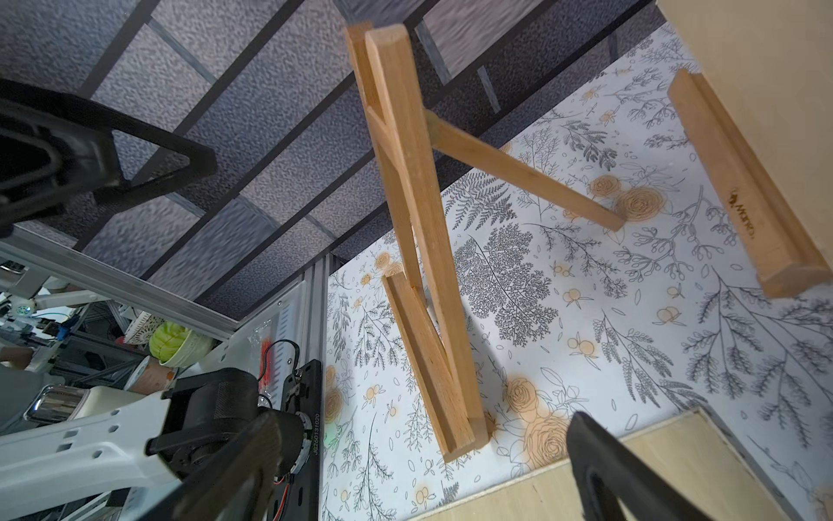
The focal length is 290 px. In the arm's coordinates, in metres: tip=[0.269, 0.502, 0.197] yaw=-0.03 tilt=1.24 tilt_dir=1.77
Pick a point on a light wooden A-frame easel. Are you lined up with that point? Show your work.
Light wooden A-frame easel: at (406, 129)
Where the gripper would land if it went straight down: (555, 485)
Error right in the picture ≈ 0.017 m (measured in the arm's xy plane; from this camera angle, the point appears left of the landing spot)
Error up in the picture ≈ 0.098 m
Picture right, in the arm's axes = (cos(yaw), sin(yaw)) = (cos(-0.03), sin(-0.03)) = (1.000, -0.030)
Picture up, in the arm's axes = (-sin(yaw), cos(yaw)) = (0.030, 1.000)
Move = error right × picture right + error up × picture up = 0.017 × (1.000, -0.030) + 0.098 × (0.030, 1.000) = (0.020, 0.097) m
New position = tip + move = (0.269, 0.502) + (0.020, 0.097) = (0.289, 0.599) m
Distance to move = √(0.020² + 0.097²) = 0.099 m
Lined up (within 0.02 m)? 0.099 ≥ 0.02, so no
